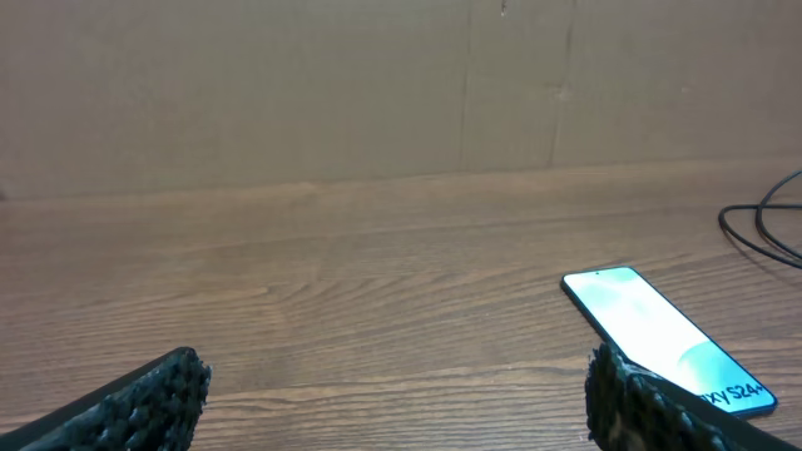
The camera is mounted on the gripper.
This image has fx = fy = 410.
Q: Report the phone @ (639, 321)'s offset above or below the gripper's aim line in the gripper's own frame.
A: Down: 14.4 cm
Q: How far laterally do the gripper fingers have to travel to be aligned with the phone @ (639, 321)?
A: Right: 19.6 cm
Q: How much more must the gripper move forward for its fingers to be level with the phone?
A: About 19.4 cm
